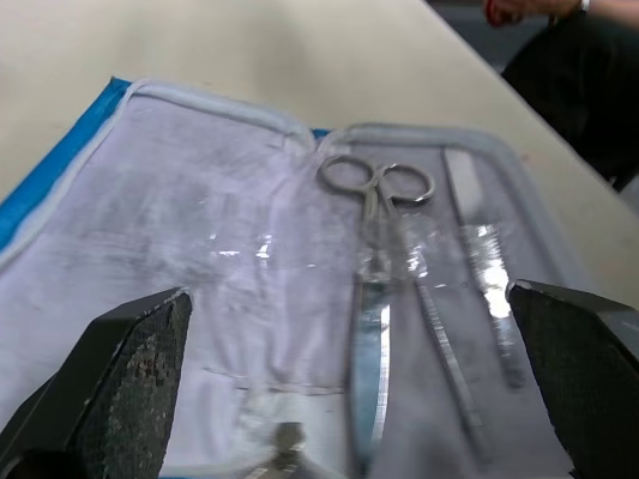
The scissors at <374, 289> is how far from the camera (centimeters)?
14.0cm
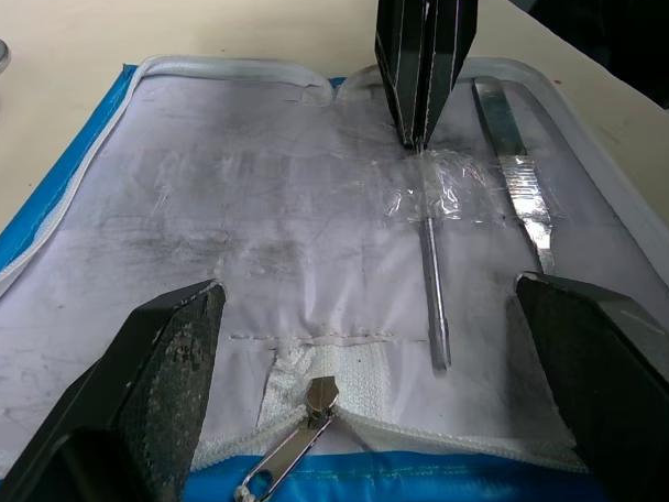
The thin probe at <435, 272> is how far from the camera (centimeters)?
10.8cm
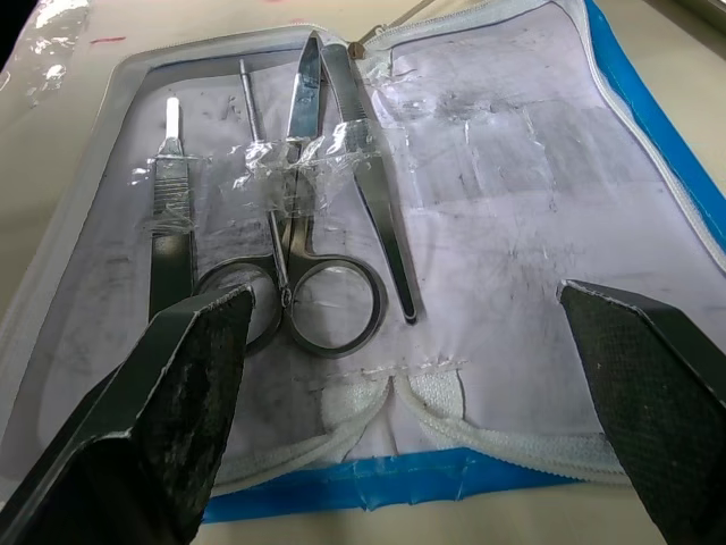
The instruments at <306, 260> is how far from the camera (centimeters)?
11.3cm
